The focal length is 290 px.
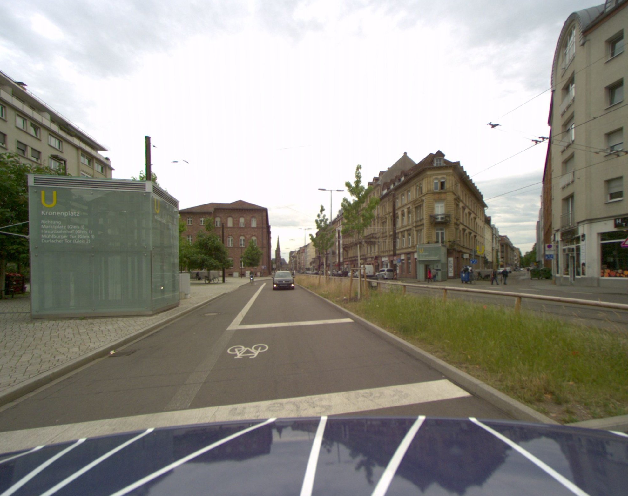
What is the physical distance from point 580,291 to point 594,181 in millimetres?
7297

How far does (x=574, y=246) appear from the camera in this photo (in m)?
21.2

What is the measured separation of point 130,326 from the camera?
28.2 feet

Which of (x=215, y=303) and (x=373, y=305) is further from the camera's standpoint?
(x=215, y=303)

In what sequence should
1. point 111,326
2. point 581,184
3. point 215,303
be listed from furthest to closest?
point 581,184, point 215,303, point 111,326

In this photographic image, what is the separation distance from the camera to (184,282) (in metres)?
15.5

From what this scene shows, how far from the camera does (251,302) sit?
14916 millimetres

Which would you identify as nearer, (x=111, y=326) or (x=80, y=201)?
(x=111, y=326)

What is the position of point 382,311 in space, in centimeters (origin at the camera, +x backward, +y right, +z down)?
(-805, 195, 183)

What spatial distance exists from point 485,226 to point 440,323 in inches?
2873

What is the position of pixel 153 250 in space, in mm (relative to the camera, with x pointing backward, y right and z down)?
(-9896, -5340, 120)

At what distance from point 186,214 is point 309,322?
216ft

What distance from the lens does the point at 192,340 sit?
713cm

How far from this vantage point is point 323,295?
49.6 feet

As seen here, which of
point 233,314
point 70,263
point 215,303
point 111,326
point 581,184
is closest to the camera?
point 111,326

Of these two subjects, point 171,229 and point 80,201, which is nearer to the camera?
point 80,201

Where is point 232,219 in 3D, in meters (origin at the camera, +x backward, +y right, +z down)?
(-71.72, -19.52, -6.57)

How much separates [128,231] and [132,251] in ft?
2.11

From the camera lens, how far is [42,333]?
25.9 feet

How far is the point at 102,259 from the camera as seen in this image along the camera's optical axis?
9.28m

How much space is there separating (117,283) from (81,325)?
63.8 inches

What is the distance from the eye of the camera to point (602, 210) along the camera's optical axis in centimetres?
1810

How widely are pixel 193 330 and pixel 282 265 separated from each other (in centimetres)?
6944
